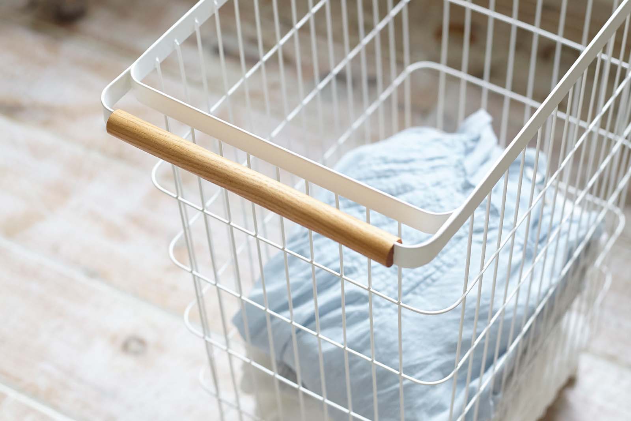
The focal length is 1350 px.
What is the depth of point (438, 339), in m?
0.985
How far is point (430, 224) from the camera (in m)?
0.802
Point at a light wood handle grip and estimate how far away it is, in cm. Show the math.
Position in the image: (256, 188)
Edges: (107, 120), (392, 251)
Span in pixels = sqrt((392 - 107)^2 + (251 - 120)^2) = 314 px
Physical span: about 19.0 cm
Depth = focal length * physical span / span in pixels = 1350 * 19.0 / 314 = 81.7 cm
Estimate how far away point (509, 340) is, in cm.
100.1
